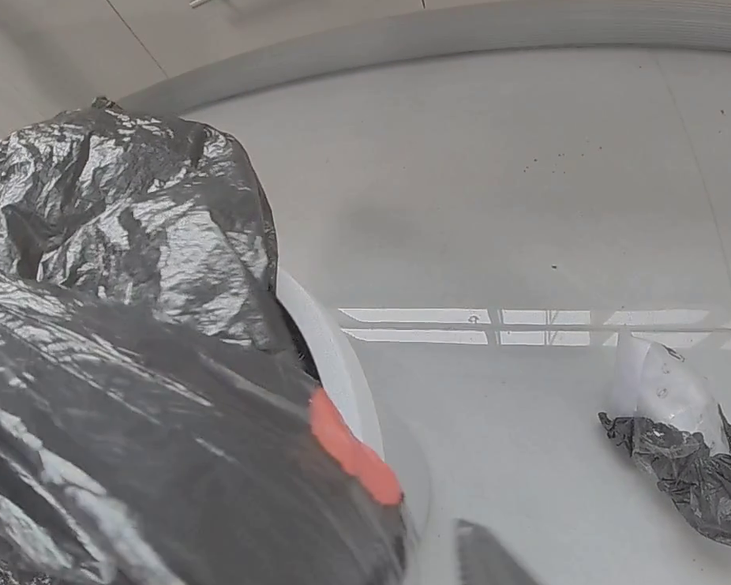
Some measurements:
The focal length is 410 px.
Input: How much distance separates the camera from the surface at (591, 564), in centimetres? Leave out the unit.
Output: 26.1
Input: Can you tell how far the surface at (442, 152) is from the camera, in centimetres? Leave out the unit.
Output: 50.2
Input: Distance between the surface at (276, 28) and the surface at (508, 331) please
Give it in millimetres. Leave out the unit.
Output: 528
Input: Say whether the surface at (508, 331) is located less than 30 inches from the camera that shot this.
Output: Yep
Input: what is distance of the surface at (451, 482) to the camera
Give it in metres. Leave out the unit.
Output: 0.332
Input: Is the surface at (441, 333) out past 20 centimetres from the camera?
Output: Yep
